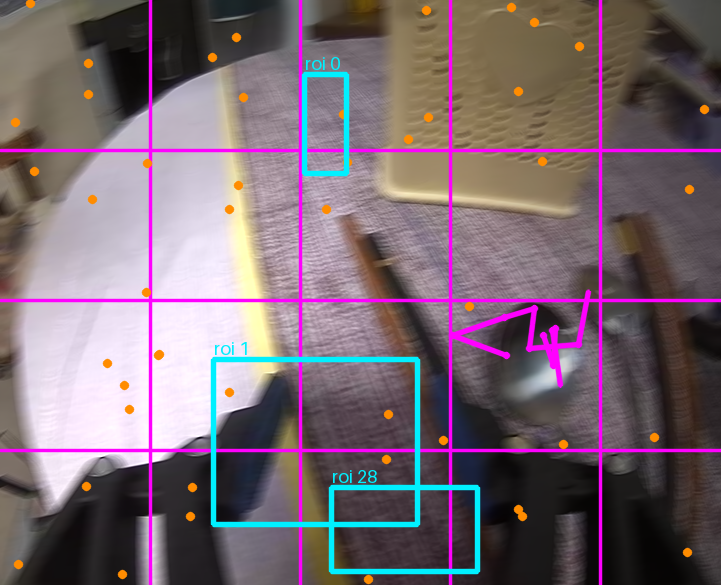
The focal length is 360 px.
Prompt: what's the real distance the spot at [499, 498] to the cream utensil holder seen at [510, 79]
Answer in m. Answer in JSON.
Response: {"estimate_m": 0.168}

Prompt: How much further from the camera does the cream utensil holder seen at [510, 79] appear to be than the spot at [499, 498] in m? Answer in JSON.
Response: {"estimate_m": 0.074}

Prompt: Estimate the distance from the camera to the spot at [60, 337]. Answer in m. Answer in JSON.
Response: {"estimate_m": 0.139}

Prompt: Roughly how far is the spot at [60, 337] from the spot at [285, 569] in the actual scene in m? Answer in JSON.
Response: {"estimate_m": 0.160}

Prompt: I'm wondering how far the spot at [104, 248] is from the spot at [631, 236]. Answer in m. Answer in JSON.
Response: {"estimate_m": 0.345}

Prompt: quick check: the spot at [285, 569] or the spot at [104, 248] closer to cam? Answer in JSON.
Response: {"estimate": "spot at [285, 569]"}

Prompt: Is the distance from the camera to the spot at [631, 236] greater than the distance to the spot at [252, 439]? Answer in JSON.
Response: {"estimate": true}

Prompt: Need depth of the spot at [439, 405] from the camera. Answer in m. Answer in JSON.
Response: {"estimate_m": 0.105}

